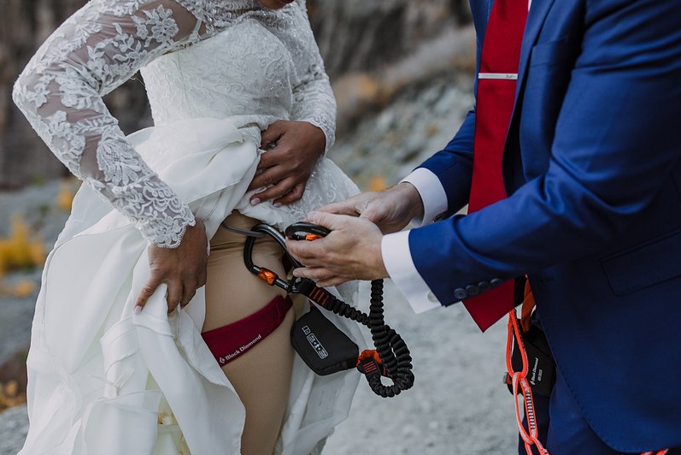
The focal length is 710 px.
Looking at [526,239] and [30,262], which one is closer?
[526,239]

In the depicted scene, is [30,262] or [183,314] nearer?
[183,314]

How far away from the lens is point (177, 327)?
1.60 meters

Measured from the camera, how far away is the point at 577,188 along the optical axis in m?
1.26

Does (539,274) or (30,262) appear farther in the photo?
(30,262)

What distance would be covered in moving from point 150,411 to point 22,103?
27.9 inches

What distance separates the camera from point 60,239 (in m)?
1.70

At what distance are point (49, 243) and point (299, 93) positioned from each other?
8085mm

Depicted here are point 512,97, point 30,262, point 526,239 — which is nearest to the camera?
point 526,239

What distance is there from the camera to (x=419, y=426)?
3.75 metres

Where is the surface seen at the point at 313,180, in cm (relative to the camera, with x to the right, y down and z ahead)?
(-7, -13, 193)

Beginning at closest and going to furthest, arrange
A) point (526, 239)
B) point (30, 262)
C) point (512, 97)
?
point (526, 239), point (512, 97), point (30, 262)

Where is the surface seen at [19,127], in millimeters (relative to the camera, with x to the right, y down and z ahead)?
(-5460, -1692, 11939)

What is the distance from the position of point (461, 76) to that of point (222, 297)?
8.13 m

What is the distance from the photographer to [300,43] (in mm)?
1874

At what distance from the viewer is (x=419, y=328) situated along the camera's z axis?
4.97 meters

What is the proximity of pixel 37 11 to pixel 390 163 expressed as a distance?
717cm

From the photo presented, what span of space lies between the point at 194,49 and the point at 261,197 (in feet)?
1.26

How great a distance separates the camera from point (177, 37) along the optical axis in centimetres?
155

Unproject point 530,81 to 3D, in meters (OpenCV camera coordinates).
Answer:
(0.36, -0.28, 1.38)

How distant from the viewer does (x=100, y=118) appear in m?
1.43

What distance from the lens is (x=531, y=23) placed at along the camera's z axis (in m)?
1.38

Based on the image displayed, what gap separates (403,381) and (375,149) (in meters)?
8.03
